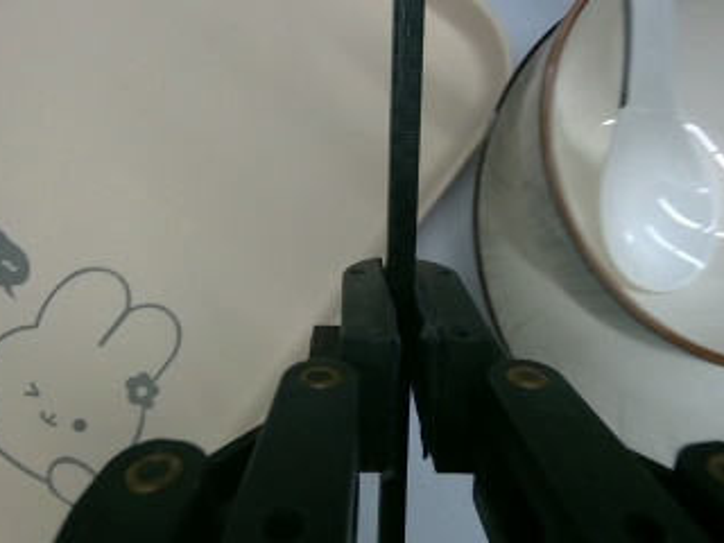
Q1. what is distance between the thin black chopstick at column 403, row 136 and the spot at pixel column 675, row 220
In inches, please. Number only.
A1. 5

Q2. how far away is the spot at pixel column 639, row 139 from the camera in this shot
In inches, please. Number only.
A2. 6

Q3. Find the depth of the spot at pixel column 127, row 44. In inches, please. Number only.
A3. 7

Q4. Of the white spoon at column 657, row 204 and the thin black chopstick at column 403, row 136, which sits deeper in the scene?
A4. white spoon

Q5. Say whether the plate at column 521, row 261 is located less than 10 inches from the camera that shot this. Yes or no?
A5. Yes.

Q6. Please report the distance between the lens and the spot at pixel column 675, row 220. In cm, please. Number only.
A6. 17

